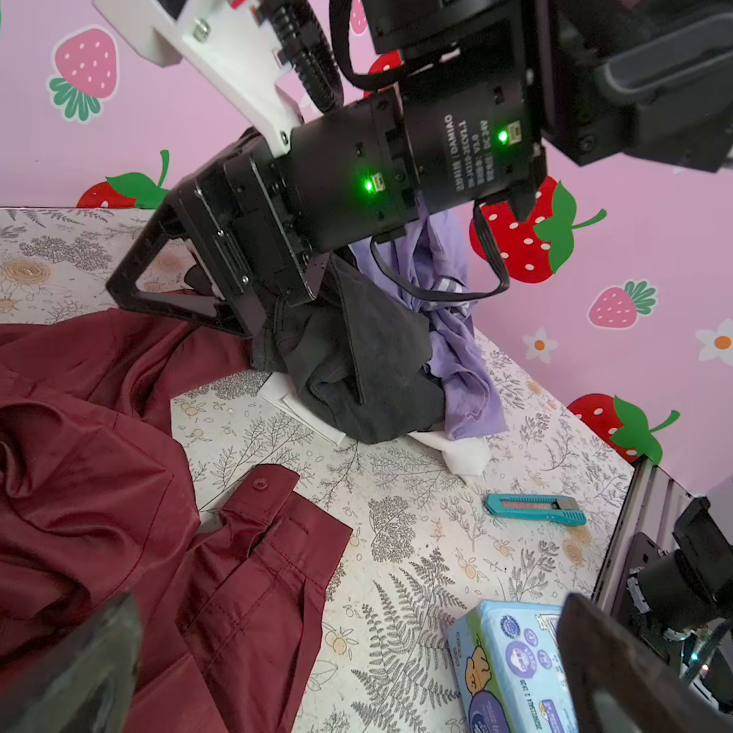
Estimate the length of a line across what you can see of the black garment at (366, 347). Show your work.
Physical size ≈ 13.9 cm
Edge pixels: (319, 415), (398, 302)
Size in pixels = √((398 − 319)² + (415 − 302)²) = 138 px
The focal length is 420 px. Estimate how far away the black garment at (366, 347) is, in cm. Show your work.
Depth = focal length × physical size ÷ size in pixels = 420 × 13.9 ÷ 138 = 42.3 cm
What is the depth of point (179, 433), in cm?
37.4
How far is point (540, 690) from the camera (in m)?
0.282
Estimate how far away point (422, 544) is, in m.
0.399
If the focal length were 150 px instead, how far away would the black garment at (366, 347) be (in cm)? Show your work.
Depth = focal length × physical size ÷ size in pixels = 150 × 13.9 ÷ 138 = 15.1 cm
